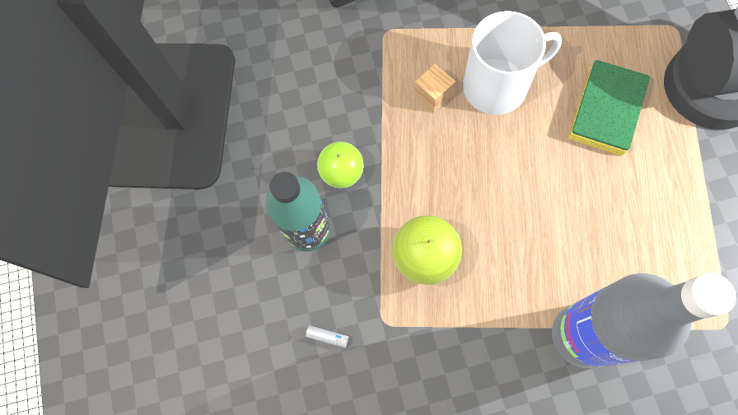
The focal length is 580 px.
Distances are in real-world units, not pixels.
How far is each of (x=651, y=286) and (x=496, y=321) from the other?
24.4 centimetres

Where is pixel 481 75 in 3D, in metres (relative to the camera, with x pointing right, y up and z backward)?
(0.139, 0.164, -0.720)

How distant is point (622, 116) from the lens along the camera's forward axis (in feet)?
2.48

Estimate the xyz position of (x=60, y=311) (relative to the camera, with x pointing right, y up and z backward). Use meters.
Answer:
(-0.390, -0.132, -0.736)

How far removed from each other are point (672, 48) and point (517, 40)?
23.4 centimetres

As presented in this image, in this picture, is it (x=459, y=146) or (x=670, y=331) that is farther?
(x=459, y=146)

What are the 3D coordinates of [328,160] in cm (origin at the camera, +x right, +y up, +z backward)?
(-5.1, 5.9, -72.6)

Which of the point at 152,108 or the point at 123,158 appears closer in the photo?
the point at 152,108

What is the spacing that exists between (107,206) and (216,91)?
21.3 centimetres

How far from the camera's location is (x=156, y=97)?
709mm

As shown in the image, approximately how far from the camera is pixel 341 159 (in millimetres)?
723

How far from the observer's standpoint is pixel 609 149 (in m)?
0.76

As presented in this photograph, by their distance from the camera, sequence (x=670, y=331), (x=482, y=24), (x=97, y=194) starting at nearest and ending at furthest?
(x=670, y=331) → (x=97, y=194) → (x=482, y=24)

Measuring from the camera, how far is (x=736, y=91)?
70.4 cm

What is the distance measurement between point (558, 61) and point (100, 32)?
58.2 cm

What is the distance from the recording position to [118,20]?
60.4 centimetres

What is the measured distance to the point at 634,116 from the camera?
0.76m

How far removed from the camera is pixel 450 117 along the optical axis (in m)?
0.79

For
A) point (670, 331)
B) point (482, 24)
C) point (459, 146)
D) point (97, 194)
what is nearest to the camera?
point (670, 331)

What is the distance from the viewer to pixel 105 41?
597 mm

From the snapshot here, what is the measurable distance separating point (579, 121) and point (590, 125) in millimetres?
15

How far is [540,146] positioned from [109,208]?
580 millimetres
